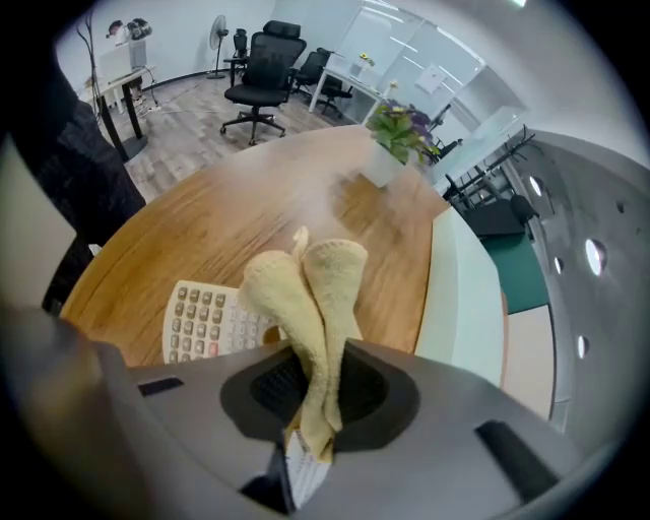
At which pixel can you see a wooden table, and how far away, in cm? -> 204,228, 15.3 centimetres
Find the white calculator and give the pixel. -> 208,320
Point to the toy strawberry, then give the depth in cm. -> I don't see a toy strawberry.
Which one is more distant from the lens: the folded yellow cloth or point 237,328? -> point 237,328
